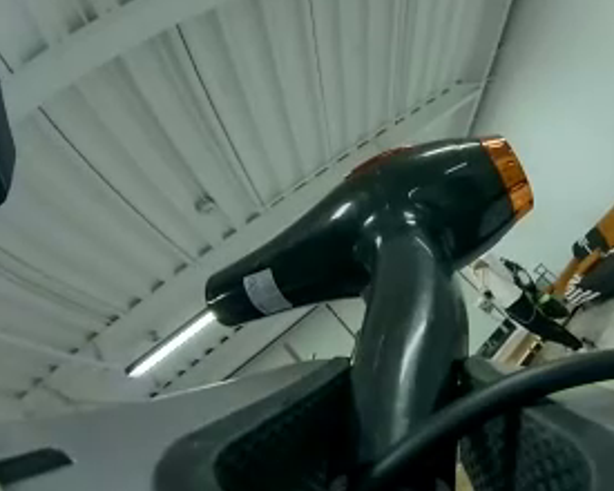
Checking the surface at <231, 103> against the surface at <269, 219>, the farther from the camera turns out to be the surface at <269, 219>.
Given the surface at <592, 204> and the surface at <190, 5>, the farther one from the lens is the surface at <592, 204>.
Measured from the camera, the surface at <197, 213> is 8.0 ft away.
The additional distance from the camera to the surface at <222, 355>, beyond the surface at <186, 228>, is 6.8 ft.
Measured point to point, the surface at <269, 219> and the surface at <186, 228> are 2.2 ft apart.
